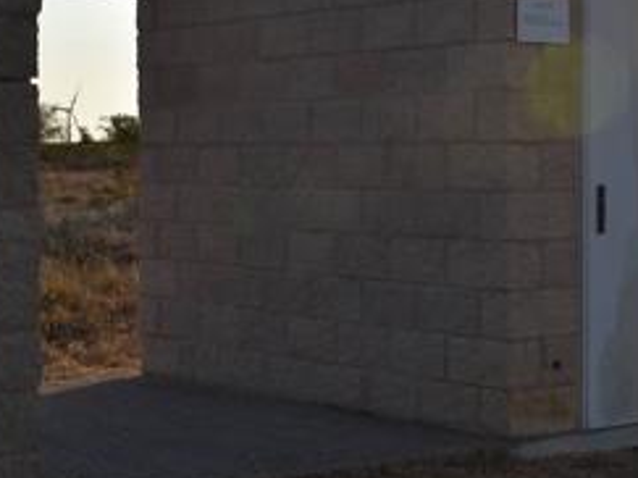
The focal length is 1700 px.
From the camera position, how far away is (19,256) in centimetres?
721

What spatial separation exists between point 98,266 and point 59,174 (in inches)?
1125

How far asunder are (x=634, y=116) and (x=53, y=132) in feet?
92.8

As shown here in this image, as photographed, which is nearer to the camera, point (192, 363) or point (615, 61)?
point (615, 61)

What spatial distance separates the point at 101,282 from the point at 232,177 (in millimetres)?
7175

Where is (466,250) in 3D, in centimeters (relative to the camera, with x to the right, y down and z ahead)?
(78, 6, 899)

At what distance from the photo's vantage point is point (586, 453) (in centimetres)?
885

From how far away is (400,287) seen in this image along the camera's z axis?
31.0 feet

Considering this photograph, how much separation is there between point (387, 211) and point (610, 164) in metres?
1.28

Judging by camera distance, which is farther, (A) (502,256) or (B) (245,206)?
(B) (245,206)

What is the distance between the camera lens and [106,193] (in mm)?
37125

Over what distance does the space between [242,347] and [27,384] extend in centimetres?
352

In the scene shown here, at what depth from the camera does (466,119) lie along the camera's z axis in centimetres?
892

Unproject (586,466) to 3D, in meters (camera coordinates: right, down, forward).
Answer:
(1.34, 1.13, 8.53)

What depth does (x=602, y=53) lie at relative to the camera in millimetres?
9070

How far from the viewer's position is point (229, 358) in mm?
10801

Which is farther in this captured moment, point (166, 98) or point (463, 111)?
point (166, 98)

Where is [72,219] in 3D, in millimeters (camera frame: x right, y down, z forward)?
(-3934, -319, 27307)

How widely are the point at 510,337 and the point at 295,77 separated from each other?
232 centimetres

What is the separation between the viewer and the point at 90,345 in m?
14.0

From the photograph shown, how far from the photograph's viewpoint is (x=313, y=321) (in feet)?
33.1
